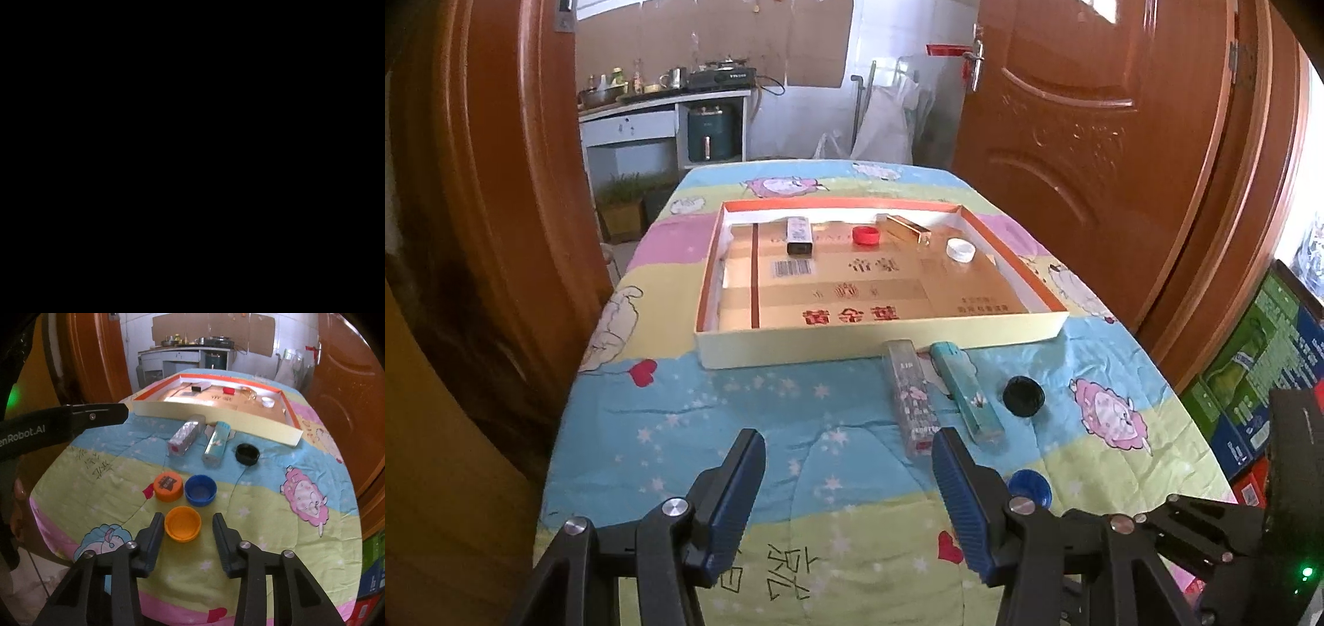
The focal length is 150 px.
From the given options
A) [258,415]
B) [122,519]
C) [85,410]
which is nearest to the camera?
[85,410]

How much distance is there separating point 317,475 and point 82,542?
30.9 cm

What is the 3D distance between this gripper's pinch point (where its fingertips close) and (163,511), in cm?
2.8

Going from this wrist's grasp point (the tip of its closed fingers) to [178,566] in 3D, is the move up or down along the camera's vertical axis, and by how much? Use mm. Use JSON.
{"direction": "down", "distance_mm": 36}

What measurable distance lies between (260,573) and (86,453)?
263 millimetres

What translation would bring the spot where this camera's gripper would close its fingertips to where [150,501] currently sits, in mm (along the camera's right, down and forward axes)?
(-41, -12, 17)

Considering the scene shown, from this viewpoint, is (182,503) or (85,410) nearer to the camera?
(85,410)

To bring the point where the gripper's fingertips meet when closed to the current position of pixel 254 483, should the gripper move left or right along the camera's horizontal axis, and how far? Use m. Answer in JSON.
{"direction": "right", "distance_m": 0.070}

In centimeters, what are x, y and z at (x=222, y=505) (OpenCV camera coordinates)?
(3.2, 2.7, 13.9)

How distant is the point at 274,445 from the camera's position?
192mm

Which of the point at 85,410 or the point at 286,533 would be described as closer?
the point at 85,410

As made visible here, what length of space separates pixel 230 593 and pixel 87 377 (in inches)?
16.84

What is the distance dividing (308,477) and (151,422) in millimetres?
261

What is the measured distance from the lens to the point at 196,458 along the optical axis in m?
0.180

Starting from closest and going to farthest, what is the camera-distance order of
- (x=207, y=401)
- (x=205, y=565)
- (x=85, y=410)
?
1. (x=85, y=410)
2. (x=205, y=565)
3. (x=207, y=401)

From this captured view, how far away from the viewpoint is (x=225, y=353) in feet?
3.976

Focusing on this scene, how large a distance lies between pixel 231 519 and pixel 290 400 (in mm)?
449

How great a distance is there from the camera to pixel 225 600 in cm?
8.5

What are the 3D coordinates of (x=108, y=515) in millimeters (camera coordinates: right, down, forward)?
(-85, 40, 136)

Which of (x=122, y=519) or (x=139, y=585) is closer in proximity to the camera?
(x=139, y=585)

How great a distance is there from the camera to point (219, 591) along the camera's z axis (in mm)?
91

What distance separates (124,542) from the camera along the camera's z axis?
0.119m

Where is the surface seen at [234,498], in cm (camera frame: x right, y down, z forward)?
(4.5, 2.1, 14.3)

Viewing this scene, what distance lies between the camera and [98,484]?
162 mm

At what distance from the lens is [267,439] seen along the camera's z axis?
20.1 centimetres

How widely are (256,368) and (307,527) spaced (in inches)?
84.70

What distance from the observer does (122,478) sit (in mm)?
166
